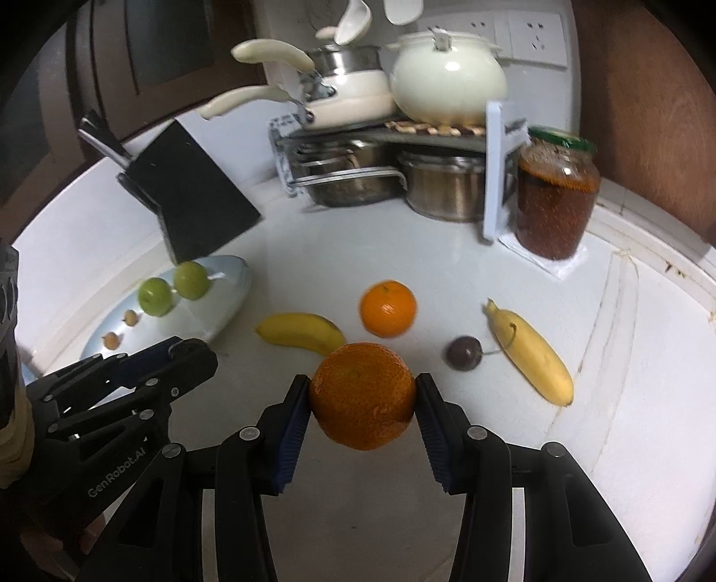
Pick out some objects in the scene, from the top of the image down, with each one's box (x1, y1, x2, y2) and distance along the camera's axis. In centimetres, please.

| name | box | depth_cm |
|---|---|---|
| black knife block | [118, 120, 261, 264] | 35.4 |
| glass jar | [516, 127, 601, 260] | 20.0 |
| stainless steel pot | [288, 140, 407, 206] | 36.3 |
| stainless steel pot | [398, 149, 516, 222] | 31.8 |
| white oval plate | [81, 255, 251, 359] | 28.0 |
| green grape | [174, 261, 210, 300] | 29.1 |
| green grape | [138, 277, 173, 317] | 27.5 |
| yellow banana | [486, 300, 574, 406] | 16.8 |
| small brown longan | [123, 309, 139, 327] | 28.9 |
| yellow banana | [256, 313, 345, 356] | 21.5 |

